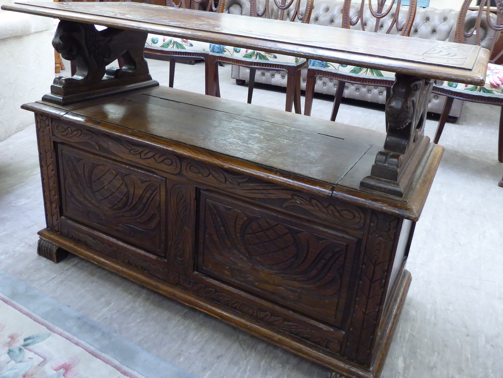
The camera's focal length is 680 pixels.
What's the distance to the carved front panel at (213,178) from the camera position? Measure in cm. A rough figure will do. 168 cm
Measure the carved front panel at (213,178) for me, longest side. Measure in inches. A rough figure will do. 32 in
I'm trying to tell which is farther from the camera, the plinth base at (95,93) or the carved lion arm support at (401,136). the plinth base
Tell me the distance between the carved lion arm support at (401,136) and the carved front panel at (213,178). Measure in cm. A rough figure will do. 47 cm
